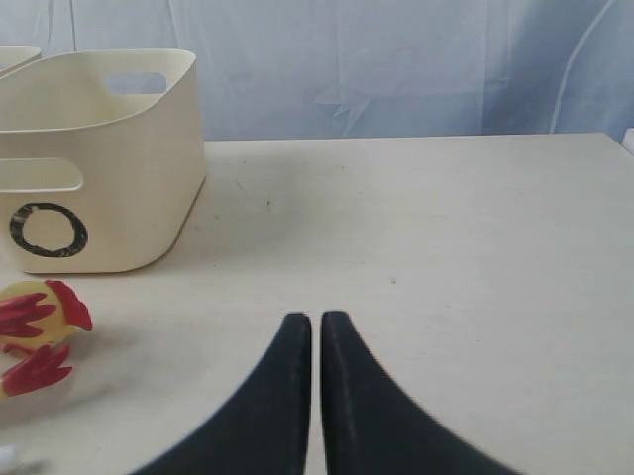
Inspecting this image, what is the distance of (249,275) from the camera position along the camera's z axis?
0.43m

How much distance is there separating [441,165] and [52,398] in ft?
1.51

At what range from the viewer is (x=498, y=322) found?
1.217 feet

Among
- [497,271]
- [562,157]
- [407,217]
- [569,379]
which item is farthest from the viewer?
[562,157]

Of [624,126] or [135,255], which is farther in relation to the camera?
[624,126]

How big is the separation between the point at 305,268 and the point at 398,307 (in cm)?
9.2

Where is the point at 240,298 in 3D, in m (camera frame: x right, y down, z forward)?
(-0.062, 0.068, 0.405)

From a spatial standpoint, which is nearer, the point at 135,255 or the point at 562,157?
the point at 135,255

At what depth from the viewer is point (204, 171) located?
569 mm

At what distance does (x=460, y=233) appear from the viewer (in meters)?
0.47

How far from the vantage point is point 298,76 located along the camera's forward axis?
745 millimetres

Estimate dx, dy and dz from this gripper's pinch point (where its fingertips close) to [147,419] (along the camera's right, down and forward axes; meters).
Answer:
(-0.106, 0.096, 0.192)

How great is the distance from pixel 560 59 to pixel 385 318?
0.51 metres

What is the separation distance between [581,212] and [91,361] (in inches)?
18.25

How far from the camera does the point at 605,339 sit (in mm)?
353

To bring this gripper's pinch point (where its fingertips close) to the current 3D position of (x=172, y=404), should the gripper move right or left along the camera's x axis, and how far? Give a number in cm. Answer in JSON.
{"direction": "left", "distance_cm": 9.2}

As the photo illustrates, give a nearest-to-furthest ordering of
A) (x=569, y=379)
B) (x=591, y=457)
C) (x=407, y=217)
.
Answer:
(x=591, y=457)
(x=569, y=379)
(x=407, y=217)

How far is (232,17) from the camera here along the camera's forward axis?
28.17 inches

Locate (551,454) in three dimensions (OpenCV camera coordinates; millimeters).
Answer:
(136, 137, 283)

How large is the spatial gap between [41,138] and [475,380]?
34.8 centimetres

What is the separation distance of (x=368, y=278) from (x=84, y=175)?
0.24 metres

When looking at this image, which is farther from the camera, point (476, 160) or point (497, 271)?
point (476, 160)

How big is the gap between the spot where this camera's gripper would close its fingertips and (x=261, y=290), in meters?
0.30

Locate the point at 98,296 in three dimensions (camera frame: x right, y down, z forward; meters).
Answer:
(-0.182, 0.067, 0.413)

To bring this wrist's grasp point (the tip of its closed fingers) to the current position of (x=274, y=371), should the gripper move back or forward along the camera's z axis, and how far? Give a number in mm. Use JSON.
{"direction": "back", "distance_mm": 32}

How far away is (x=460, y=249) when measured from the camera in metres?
0.45

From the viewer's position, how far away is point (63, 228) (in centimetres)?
40.7
